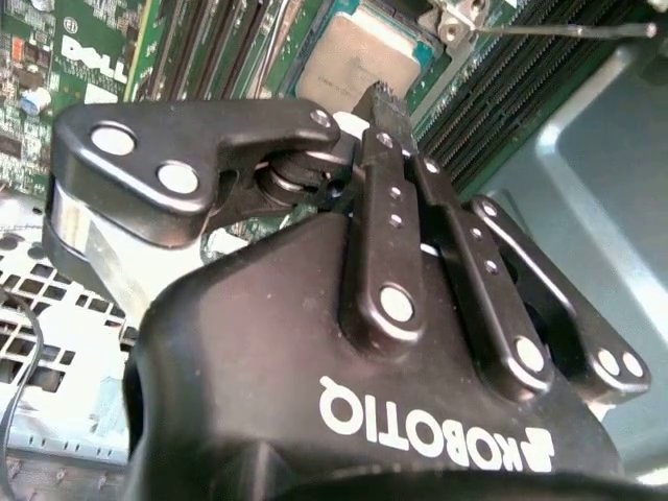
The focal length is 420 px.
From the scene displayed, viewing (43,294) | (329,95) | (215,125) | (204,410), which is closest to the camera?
(204,410)

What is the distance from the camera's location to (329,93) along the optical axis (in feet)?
0.58

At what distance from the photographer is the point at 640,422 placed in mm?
121

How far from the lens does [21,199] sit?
241 mm

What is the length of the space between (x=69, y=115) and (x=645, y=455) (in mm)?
160

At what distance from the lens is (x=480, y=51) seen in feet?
0.57

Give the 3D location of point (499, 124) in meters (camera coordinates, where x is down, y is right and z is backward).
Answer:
(-0.059, 0.079, -0.195)

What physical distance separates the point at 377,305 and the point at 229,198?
52 mm

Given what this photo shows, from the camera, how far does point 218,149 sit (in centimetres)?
8.1

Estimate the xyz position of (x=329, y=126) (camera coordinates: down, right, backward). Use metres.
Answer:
(-0.031, -0.001, -0.105)

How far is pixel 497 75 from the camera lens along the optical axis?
18.0cm

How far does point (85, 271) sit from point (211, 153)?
0.03 metres

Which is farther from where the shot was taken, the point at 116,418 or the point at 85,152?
the point at 116,418

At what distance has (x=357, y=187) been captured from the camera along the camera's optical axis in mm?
94

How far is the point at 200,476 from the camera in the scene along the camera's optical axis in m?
0.04

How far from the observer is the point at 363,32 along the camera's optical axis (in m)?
0.16

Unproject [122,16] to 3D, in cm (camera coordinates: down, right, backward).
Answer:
(-9.3, -8.4, -16.3)

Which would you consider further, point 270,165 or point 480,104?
point 480,104

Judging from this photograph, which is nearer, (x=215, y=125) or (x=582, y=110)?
(x=215, y=125)

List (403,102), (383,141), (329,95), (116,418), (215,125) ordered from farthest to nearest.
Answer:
(116,418), (329,95), (403,102), (383,141), (215,125)

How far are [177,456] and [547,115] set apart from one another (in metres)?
0.21

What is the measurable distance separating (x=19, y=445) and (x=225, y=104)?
0.27m

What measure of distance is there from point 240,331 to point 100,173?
0.111 ft
